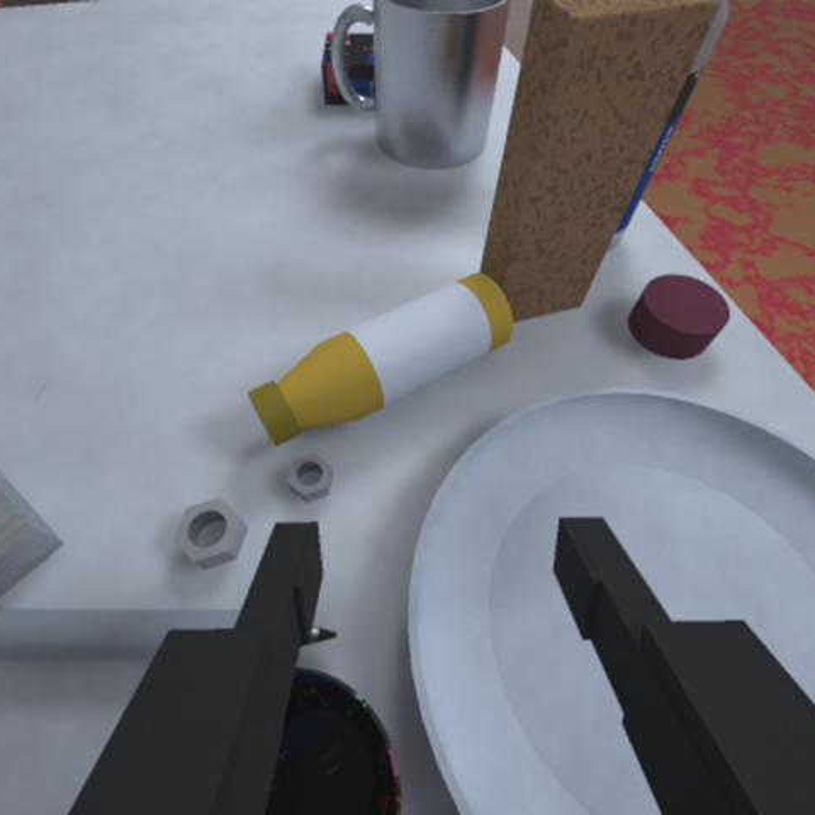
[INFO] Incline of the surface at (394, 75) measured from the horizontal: 90 deg
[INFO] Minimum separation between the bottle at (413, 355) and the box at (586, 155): 10 mm
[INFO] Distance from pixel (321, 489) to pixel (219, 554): 51 mm
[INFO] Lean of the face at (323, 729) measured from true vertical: 90 deg
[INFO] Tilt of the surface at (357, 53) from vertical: 90 deg
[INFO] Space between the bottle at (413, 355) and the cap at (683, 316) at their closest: 83 mm
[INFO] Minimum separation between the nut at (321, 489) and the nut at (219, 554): 26 mm
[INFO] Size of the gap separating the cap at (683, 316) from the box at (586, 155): 29 mm
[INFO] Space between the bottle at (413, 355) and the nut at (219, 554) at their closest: 34 mm
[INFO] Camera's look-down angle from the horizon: 57 deg
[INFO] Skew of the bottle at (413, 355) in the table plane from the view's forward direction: 54 deg
